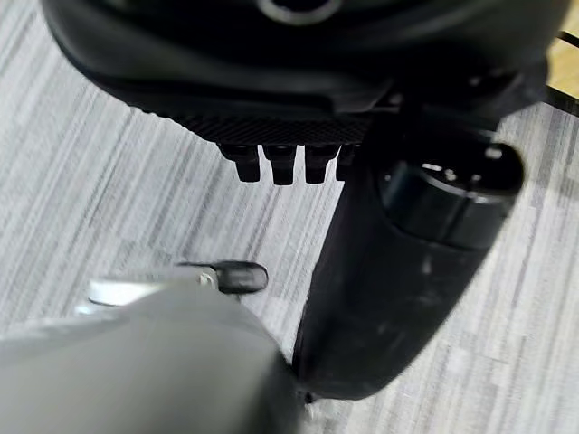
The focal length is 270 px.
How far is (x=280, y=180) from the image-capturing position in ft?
0.552

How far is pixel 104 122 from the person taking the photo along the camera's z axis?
0.586m

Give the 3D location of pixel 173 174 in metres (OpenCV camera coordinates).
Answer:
(-0.279, -0.114, 0.589)

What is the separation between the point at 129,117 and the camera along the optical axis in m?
0.592

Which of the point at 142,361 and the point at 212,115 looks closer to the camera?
the point at 212,115

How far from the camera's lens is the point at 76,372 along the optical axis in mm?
77

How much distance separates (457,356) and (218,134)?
0.721 meters

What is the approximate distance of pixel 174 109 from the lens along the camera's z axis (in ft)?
0.186

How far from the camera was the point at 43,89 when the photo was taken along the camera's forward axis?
58.1cm

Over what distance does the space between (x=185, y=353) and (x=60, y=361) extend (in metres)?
0.035

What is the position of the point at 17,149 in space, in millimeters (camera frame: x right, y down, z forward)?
(-595, -163, 564)

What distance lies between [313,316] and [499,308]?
0.736m

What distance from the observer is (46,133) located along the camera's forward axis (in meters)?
0.573

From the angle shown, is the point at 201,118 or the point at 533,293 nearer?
the point at 201,118

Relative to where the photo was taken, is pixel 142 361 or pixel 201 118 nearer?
pixel 201 118

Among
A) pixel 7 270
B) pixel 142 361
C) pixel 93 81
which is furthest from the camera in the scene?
pixel 7 270

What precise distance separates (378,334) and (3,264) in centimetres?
77.9

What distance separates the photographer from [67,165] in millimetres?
570

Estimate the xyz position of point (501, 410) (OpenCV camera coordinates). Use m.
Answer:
(0.442, 0.407, 0.614)

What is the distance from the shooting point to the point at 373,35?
0.044m

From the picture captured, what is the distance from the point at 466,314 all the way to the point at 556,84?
1.788 ft

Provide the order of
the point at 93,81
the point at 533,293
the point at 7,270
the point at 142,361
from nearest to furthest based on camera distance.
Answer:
1. the point at 93,81
2. the point at 142,361
3. the point at 7,270
4. the point at 533,293

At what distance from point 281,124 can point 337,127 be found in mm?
15
